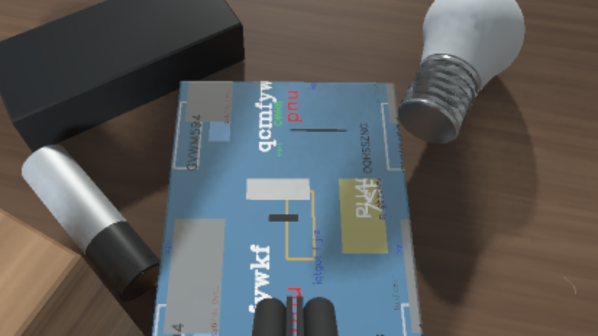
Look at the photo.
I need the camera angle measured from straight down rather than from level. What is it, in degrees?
28
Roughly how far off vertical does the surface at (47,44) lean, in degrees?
90
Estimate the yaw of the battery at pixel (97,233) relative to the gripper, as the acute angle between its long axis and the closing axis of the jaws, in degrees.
47
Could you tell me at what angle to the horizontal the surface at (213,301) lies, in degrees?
0
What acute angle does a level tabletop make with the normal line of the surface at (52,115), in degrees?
1
